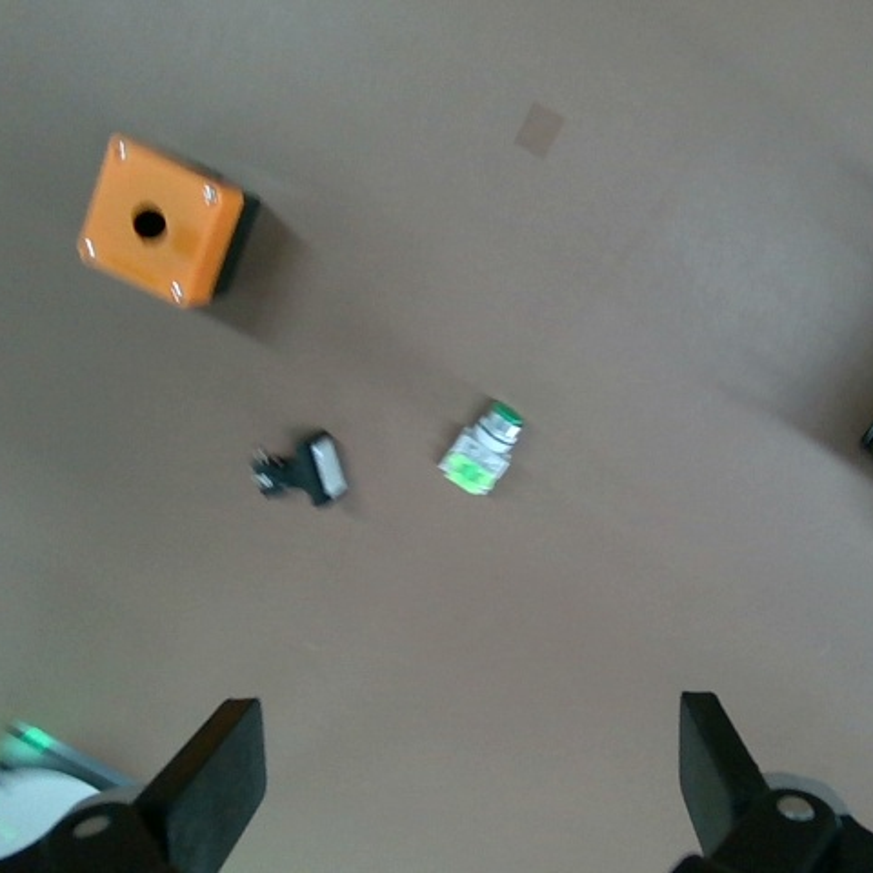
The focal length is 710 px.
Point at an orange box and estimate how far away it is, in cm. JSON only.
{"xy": [164, 228], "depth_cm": 43.8}
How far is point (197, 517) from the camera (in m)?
0.55
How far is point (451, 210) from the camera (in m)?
0.48
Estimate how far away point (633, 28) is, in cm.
45.0
